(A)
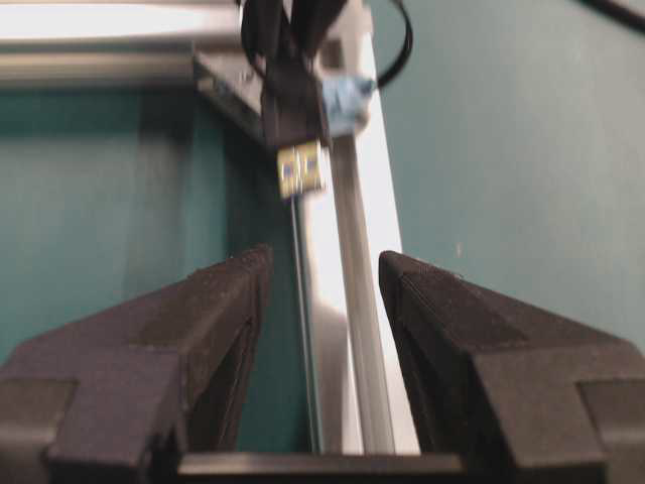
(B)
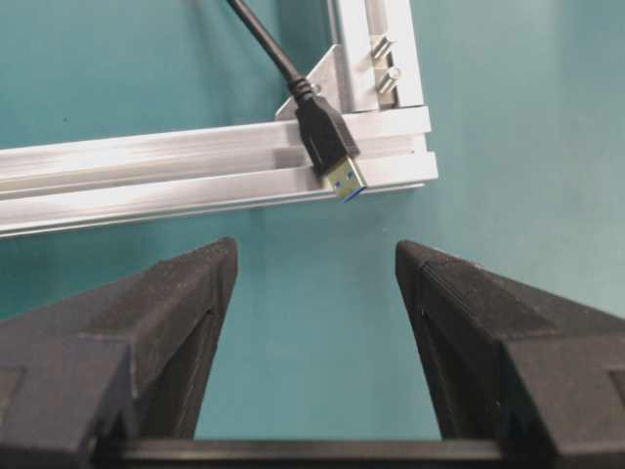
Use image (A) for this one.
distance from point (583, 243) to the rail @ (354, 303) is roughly 0.098 m
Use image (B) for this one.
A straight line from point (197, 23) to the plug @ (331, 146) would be 0.090 m long.
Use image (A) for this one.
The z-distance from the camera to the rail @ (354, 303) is 0.184 m.
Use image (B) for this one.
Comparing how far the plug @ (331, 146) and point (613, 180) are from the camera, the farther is point (613, 180).
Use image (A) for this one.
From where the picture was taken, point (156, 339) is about 0.082 m away.
